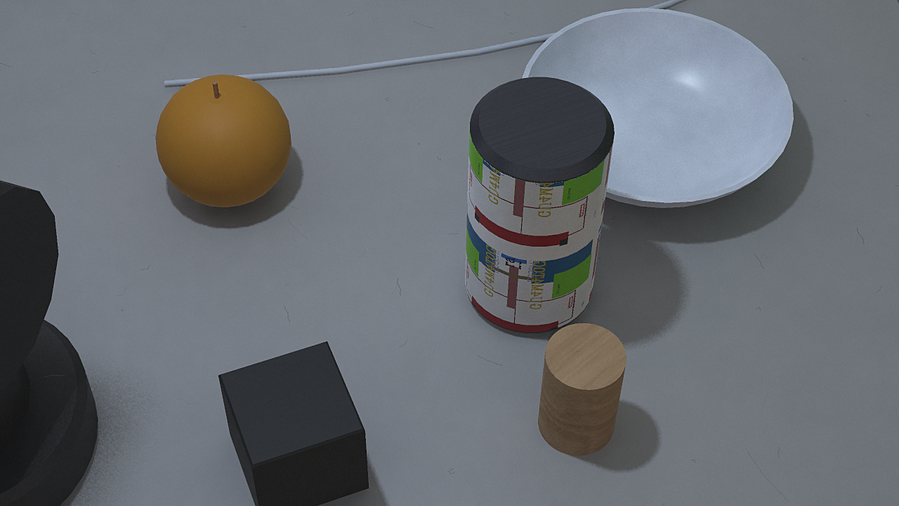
the can @ 535,202 depth estimate: 65.8 cm
range to the point at 487,277: 71.5 cm
the point at 141,463 camera range: 69.0 cm
